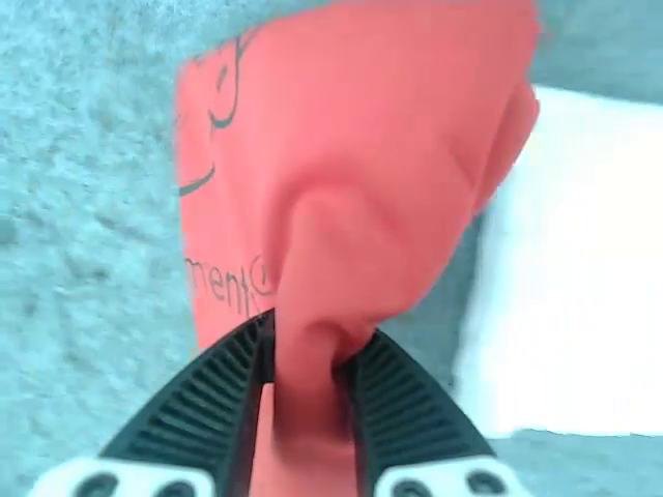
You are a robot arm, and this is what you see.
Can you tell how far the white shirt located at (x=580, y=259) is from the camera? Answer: 234 millimetres
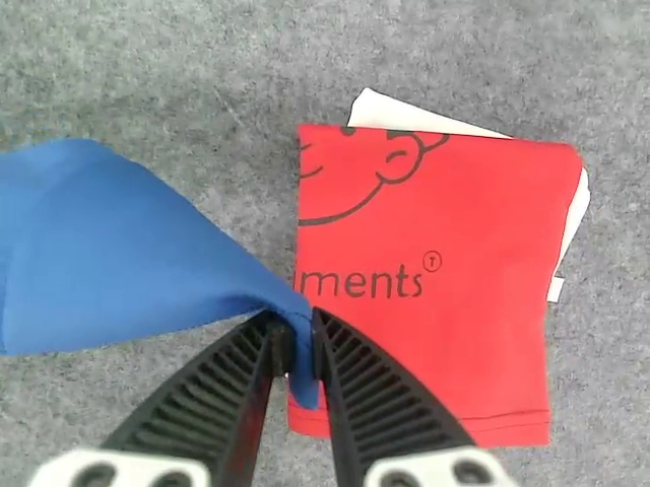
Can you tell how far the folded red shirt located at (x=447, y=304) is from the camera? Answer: 247 millimetres
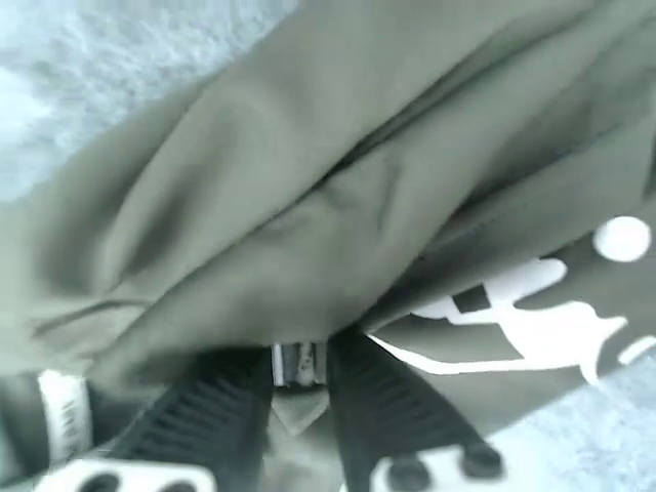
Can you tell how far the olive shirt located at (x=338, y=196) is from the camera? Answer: 142 millimetres
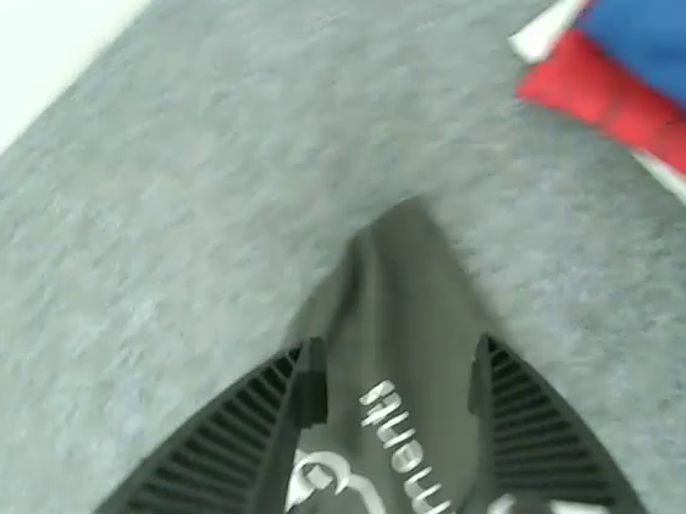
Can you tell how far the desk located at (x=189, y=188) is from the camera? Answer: 358 millimetres
